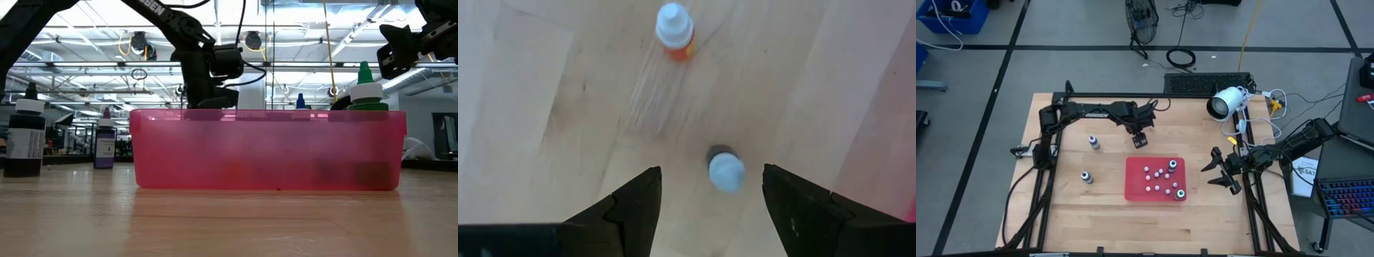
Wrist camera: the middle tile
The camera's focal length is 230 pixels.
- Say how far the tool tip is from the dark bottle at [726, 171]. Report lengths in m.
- The fingertips are 0.008 m from the dark bottle at [726, 171].
